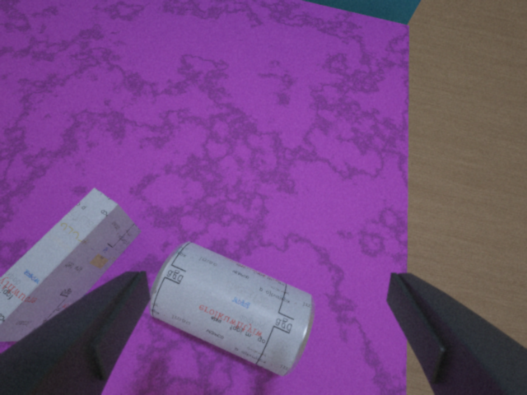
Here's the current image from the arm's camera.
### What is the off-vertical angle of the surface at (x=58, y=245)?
Approximately 90 degrees.

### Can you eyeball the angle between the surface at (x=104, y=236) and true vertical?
Approximately 0 degrees.

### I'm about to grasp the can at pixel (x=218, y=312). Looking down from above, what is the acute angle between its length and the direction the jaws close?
Approximately 22 degrees.

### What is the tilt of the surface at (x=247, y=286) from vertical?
Approximately 65 degrees.

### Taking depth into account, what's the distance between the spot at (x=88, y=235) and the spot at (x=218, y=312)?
Approximately 11 cm.

